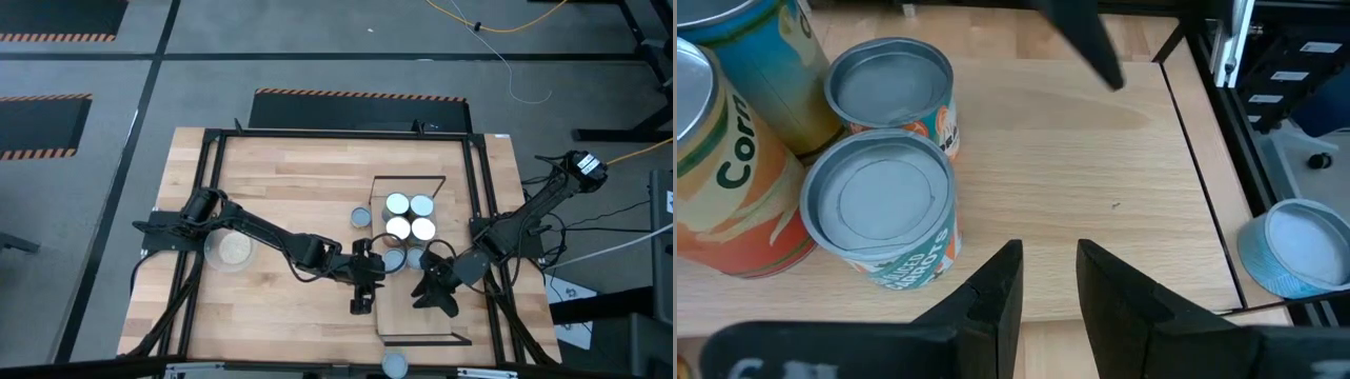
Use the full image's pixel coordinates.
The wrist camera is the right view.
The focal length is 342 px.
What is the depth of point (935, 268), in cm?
17.3
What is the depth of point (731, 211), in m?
0.132
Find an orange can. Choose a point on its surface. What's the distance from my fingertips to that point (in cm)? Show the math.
Where the fingertips would meet: pixel (1048, 253), depth ~ 11.0 cm
Orange can: pixel (893, 89), depth ~ 18.1 cm
Ahead = object depth - fingertip depth = 18.1 - 11.0 = 7.1 cm
Right of the fingertips ~ -7.6 cm
Down from the fingertips ~ -7.4 cm
Distance = sqrt(ahead**2 + right**2 + down**2) = sqrt(7.1**2 + (-7.6)**2 + (-7.4)**2) = 12.8 cm
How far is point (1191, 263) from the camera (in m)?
0.203
